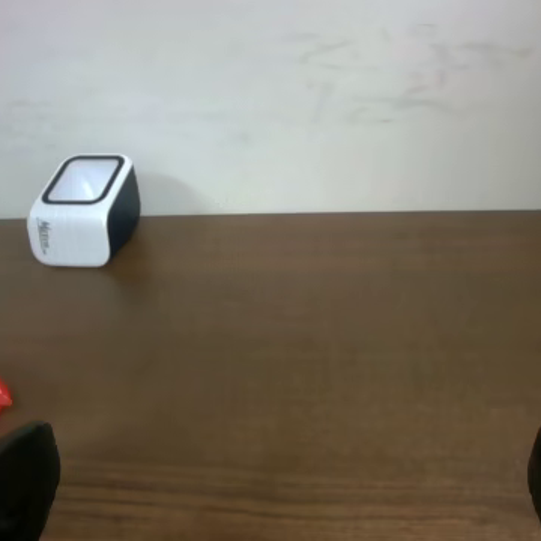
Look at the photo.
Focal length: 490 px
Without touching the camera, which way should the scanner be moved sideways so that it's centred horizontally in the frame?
Right.
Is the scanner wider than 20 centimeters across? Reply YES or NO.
NO.
